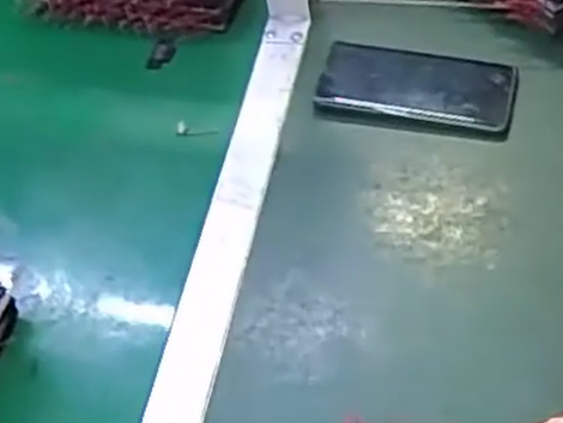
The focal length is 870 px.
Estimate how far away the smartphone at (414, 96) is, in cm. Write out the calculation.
Edge pixels: (319, 75), (514, 105)
Actual size across the view: about 16.6 cm
Size in pixels = sqrt((514 - 319)^2 + (105 - 75)^2) = 197 px
Distance = focal length * actual size / size in pixels = 870 * 16.6 / 197 = 73.3 cm
